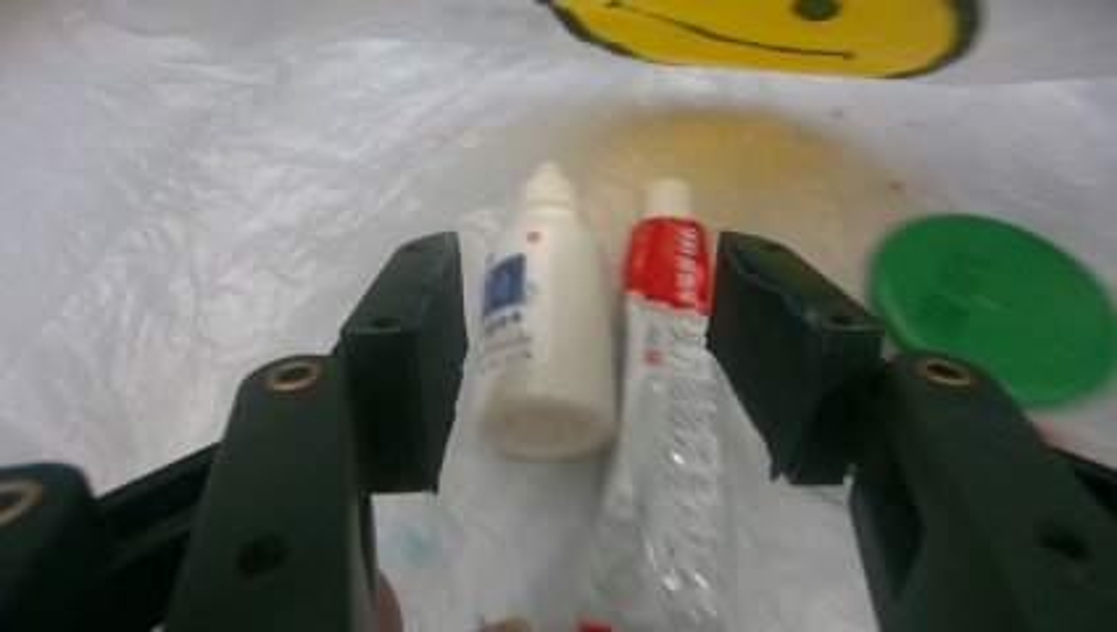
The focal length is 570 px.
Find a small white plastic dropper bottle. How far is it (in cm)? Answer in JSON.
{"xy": [544, 412], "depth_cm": 12.3}
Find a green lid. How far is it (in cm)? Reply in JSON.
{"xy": [986, 296], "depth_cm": 9.6}
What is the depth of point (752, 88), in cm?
21.6
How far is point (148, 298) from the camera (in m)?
0.152
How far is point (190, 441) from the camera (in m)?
0.131
